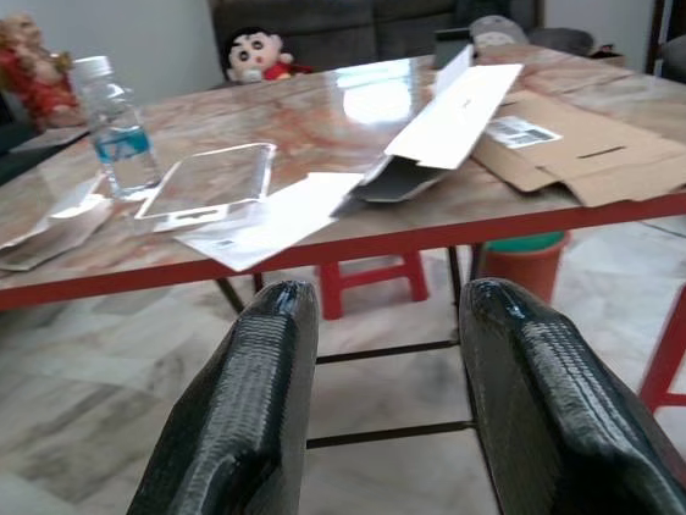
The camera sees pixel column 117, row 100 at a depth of 0.49 m.
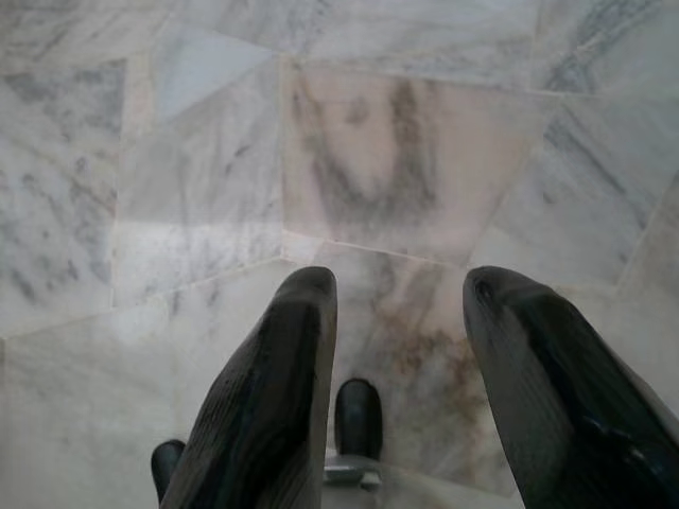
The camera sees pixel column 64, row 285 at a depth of 0.78 m.
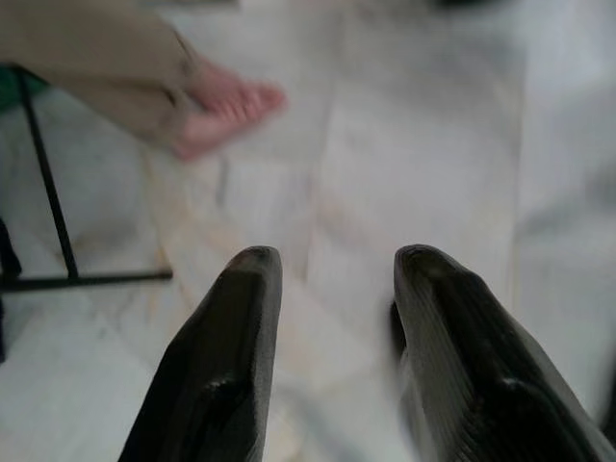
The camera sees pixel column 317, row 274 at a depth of 0.70 m.
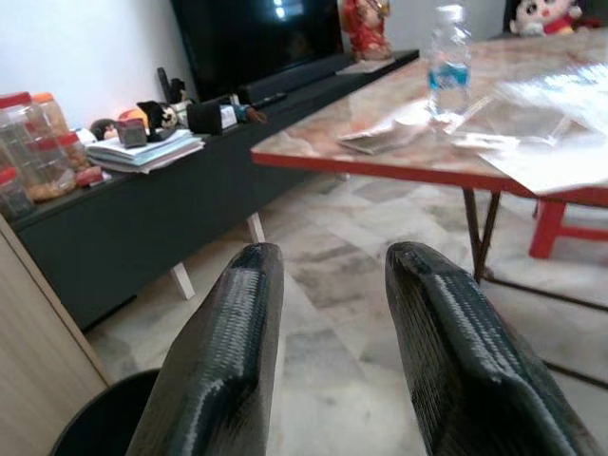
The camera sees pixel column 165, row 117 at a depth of 1.43 m.
